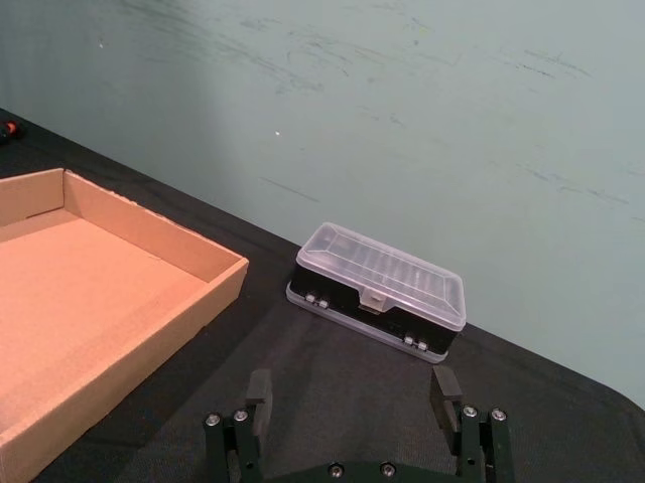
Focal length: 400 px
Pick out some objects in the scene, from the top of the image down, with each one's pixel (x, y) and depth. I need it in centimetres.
1. brown cardboard box: [99, 288], 30.3 cm
2. clear plastic storage box: [390, 295], 34.0 cm
3. black and red object: [449, 406], 12.5 cm

